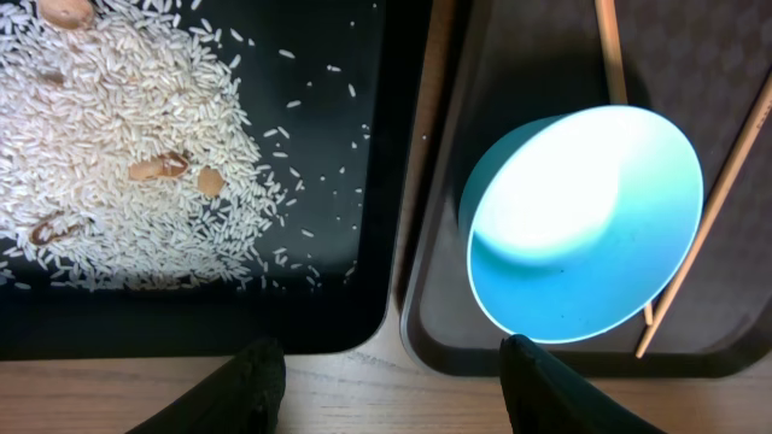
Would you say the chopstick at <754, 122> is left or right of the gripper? Right
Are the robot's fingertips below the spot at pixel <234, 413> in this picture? No
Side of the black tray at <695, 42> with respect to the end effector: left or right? Right
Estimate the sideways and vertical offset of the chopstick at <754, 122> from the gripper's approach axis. Right: 8.5 in and up: 0.9 in
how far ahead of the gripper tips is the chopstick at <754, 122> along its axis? About 6.3 in
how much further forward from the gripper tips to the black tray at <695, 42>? About 6.2 in
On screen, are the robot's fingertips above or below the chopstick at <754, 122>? Below
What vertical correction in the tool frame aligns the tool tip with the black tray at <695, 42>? Up: 2.6 in
